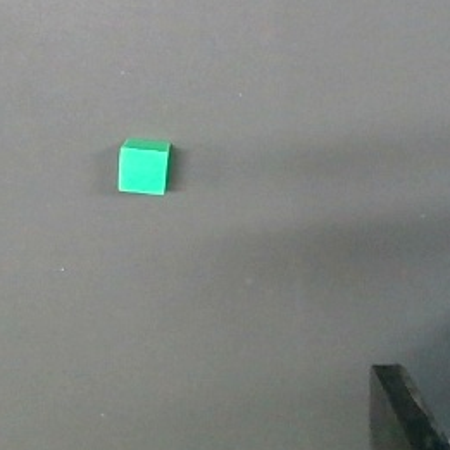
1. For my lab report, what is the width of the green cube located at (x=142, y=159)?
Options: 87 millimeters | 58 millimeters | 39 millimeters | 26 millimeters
39 millimeters
